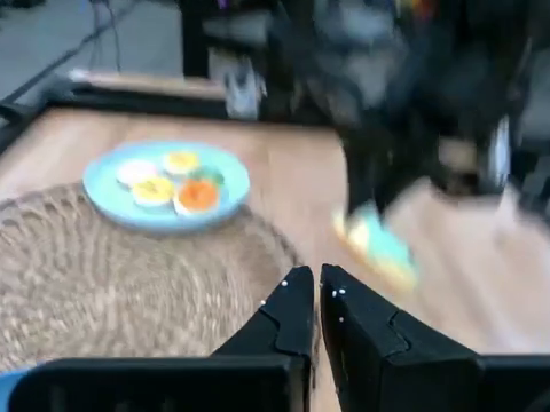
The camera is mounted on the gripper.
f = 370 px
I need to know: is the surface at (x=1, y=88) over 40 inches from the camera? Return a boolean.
true

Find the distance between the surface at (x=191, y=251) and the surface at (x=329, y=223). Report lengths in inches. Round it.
7

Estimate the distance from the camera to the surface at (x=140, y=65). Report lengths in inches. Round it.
115

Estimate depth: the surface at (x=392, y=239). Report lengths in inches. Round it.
10

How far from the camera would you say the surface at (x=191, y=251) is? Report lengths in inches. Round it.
15

